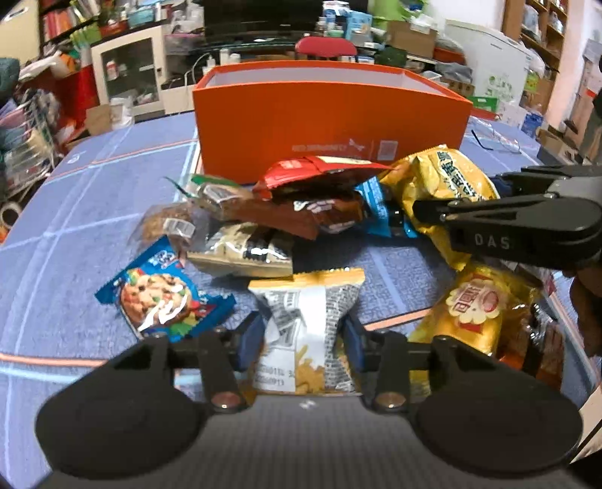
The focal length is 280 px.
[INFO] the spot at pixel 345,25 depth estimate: 1.230 m
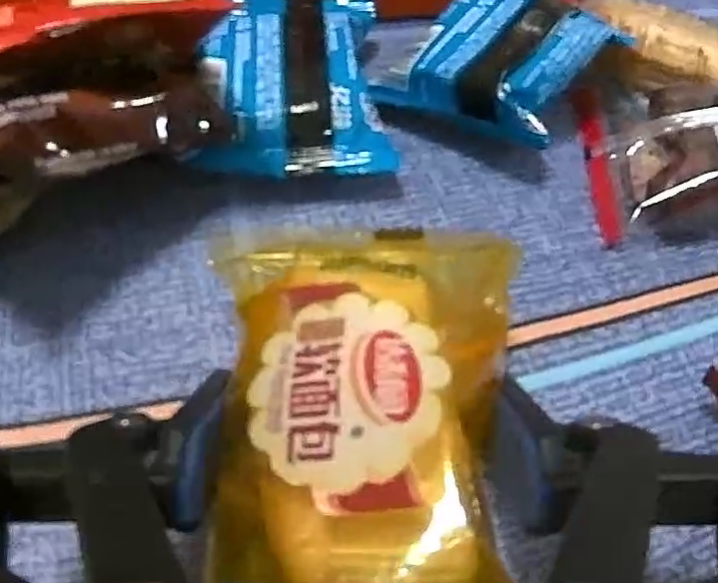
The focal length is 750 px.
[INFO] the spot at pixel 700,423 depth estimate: 0.175 m
